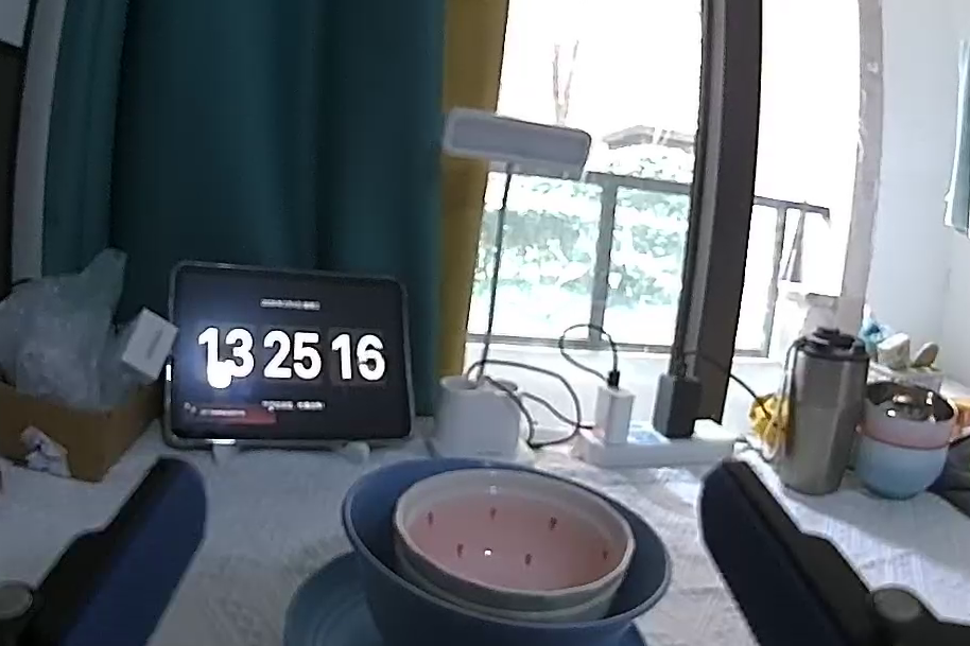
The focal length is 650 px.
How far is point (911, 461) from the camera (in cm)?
52.5
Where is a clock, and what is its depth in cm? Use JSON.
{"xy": [277, 354], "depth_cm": 62.2}
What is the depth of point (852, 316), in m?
2.248
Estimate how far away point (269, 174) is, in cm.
66.3
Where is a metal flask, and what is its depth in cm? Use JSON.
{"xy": [831, 364], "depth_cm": 56.3}
